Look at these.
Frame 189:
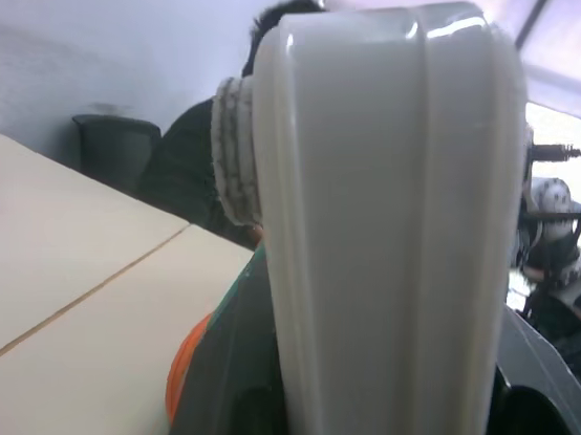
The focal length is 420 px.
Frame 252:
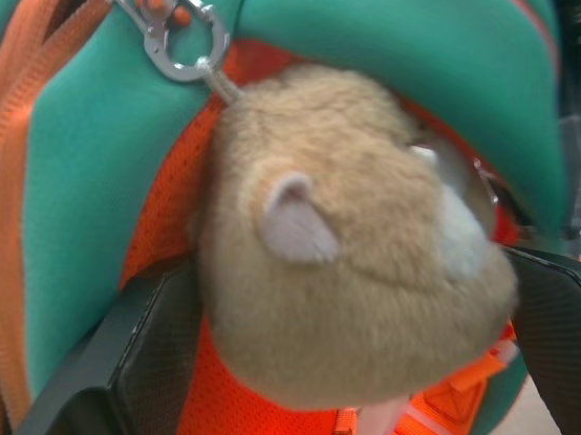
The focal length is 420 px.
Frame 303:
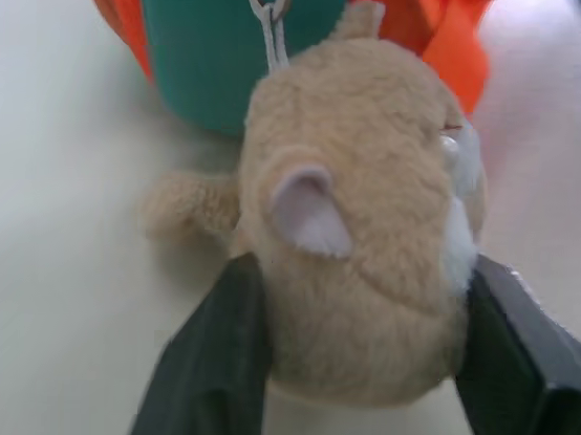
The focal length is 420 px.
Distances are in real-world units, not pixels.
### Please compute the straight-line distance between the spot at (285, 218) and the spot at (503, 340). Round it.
4 centimetres.

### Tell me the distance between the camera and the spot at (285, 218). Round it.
7 centimetres.

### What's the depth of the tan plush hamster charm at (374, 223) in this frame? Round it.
7 centimetres.

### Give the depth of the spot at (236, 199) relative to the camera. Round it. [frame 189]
7 centimetres.

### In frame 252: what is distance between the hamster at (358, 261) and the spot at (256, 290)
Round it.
2 centimetres.

